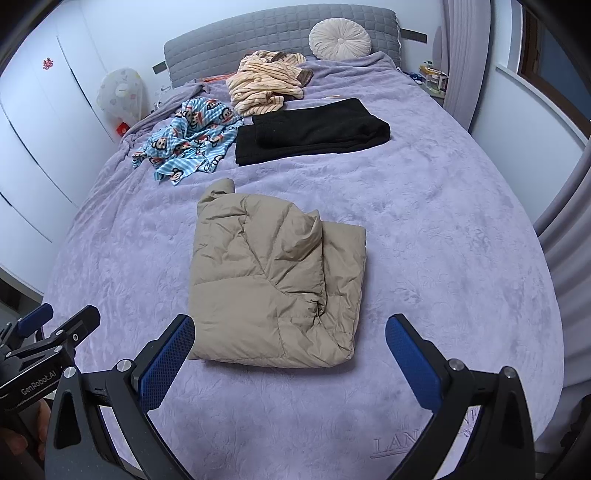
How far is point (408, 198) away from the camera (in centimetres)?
48.2

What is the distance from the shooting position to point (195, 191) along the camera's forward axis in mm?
607

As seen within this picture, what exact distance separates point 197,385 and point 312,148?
665mm

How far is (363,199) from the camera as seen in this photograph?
506 millimetres

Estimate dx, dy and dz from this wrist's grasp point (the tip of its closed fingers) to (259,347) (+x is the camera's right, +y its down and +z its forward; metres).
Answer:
(-0.040, 0.089, 0.155)

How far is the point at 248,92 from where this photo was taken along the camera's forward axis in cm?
79.6

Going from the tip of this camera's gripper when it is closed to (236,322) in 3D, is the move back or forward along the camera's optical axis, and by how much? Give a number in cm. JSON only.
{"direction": "forward", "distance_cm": 17.4}

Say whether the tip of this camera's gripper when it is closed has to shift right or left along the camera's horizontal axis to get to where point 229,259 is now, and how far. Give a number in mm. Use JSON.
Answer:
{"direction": "left", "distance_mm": 98}

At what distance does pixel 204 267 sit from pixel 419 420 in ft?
1.485

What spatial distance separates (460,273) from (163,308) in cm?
64.5

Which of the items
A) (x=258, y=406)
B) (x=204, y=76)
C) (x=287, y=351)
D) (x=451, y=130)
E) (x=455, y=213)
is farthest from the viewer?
(x=204, y=76)

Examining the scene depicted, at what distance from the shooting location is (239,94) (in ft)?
2.684

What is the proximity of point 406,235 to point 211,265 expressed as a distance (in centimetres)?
38.8

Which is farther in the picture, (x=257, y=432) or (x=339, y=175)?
(x=339, y=175)

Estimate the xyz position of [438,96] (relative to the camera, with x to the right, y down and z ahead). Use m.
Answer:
(1.053, -1.102, 1.057)

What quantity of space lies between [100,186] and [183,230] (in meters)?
0.668

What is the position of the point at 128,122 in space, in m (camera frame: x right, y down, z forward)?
(-1.501, -1.221, 1.457)

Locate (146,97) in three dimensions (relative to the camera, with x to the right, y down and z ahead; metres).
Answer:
(-1.352, -1.473, 1.450)

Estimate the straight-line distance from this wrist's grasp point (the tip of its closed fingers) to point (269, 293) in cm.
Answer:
19.8

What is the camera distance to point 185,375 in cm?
36.5

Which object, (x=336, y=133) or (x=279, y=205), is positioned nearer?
(x=279, y=205)

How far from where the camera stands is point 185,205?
60.0 centimetres

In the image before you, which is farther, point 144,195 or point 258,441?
point 144,195

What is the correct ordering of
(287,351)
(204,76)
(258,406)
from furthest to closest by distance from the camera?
(204,76) → (258,406) → (287,351)

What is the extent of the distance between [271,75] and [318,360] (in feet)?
3.498

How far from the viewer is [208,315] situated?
1.059 ft

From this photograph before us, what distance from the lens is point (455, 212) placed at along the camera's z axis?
1.445 ft
